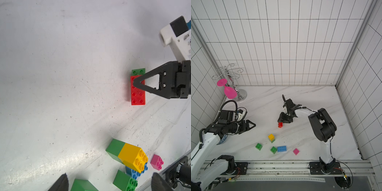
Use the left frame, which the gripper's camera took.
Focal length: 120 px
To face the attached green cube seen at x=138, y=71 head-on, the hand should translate 82 millimeters to the right and 30 millimeters up.
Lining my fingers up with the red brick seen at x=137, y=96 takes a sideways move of 79 millimeters to the right.
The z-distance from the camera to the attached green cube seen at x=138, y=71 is 298 millimeters.
